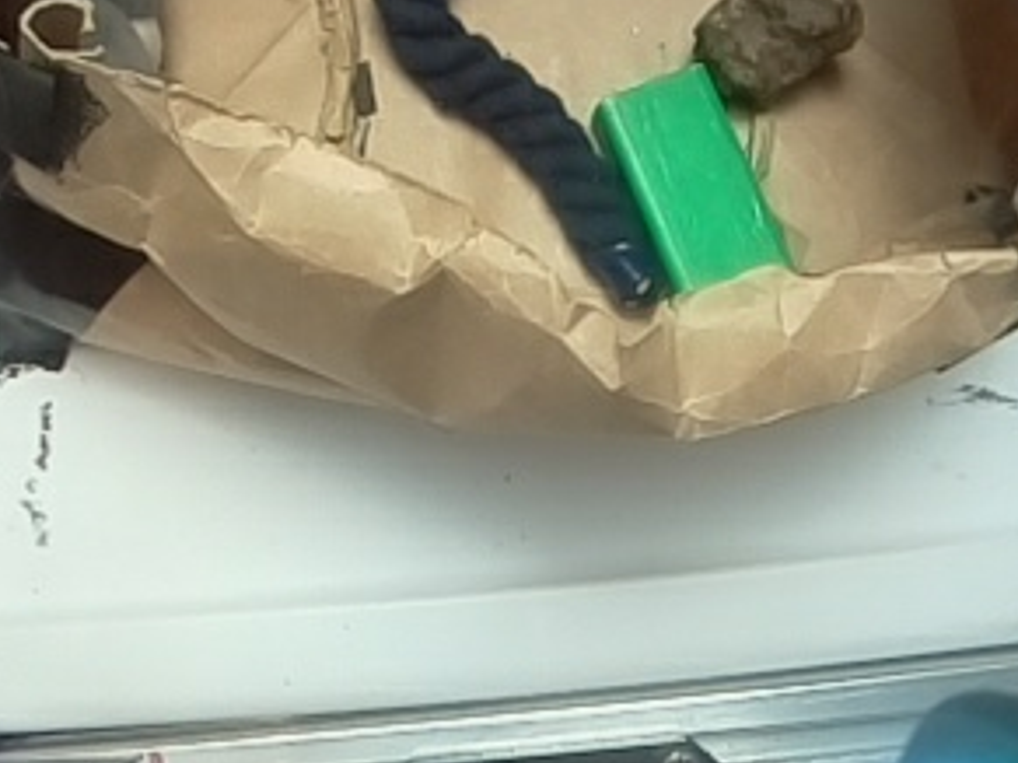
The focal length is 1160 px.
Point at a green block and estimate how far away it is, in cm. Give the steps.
Location: (690, 180)
Opposite edges: (639, 209), (747, 158)
Size in the image = sqrt((747 - 639)^2 + (209 - 158)^2) = 119 px
True size ≈ 2.9 cm
Distance = focal length * true size / size in the image = 1160 * 2.9 / 119 = 28.3 cm
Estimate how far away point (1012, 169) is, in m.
0.281
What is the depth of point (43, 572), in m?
0.289
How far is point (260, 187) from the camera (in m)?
0.186
